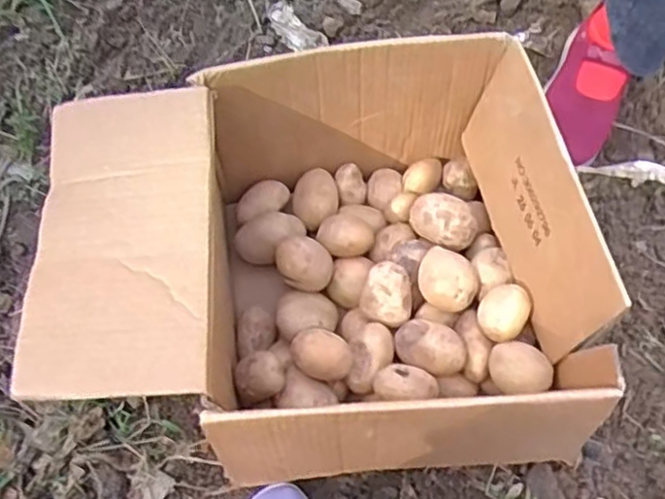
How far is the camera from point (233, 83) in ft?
2.255

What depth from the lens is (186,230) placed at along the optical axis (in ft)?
1.868

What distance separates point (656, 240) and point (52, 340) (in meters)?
0.680

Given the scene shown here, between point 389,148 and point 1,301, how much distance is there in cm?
49.8

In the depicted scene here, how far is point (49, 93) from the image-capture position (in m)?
1.030

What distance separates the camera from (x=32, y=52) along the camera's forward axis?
3.498 ft

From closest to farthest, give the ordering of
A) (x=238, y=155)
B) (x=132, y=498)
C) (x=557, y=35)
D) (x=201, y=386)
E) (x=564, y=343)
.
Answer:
(x=201, y=386) → (x=564, y=343) → (x=132, y=498) → (x=238, y=155) → (x=557, y=35)

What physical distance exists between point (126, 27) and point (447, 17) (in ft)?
1.666

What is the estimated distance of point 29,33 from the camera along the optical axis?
1121 mm

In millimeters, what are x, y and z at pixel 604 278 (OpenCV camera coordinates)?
(224, 24, 547)

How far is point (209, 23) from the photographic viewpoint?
1040 millimetres

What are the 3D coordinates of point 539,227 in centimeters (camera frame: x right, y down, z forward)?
(20.2, -2.1, 65.0)

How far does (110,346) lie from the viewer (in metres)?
0.507

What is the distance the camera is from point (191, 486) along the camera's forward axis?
706 millimetres

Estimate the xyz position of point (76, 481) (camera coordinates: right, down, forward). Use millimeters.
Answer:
(-267, 241, 698)

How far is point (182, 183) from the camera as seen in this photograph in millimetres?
588

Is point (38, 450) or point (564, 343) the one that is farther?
point (38, 450)

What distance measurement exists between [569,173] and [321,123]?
0.958 feet

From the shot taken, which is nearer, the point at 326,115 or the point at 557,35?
the point at 326,115

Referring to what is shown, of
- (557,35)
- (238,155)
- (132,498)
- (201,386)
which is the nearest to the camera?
(201,386)

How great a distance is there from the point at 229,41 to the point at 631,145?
60.1cm

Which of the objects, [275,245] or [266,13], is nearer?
[275,245]

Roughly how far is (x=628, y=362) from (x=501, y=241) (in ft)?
0.659
